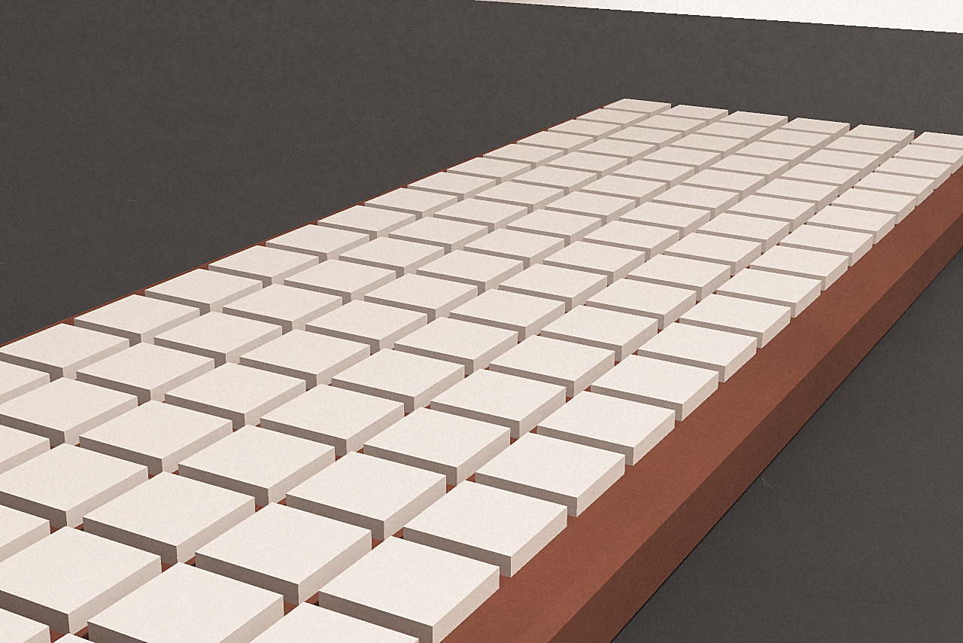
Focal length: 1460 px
[INFO] the keyboard located at (463, 388) / the point at (90, 238) distance: 0.17 m.
[INFO] sensor-to-point at (648, 395) distance: 0.23 m.
[INFO] the keyboard located at (463, 388) compared to the point at (90, 238), nearer: The keyboard located at (463, 388).
[INFO] camera depth of the point at (536, 416): 0.23 m.
